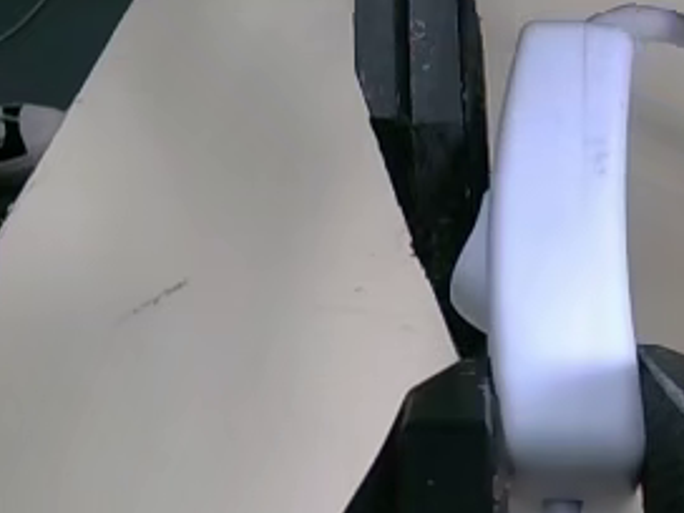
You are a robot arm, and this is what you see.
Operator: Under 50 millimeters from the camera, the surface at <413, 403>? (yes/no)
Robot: No.
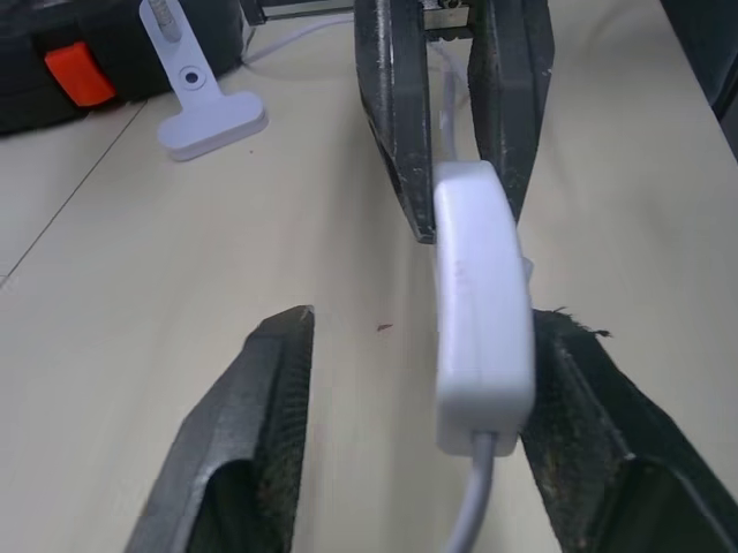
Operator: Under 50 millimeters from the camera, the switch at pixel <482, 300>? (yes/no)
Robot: No.
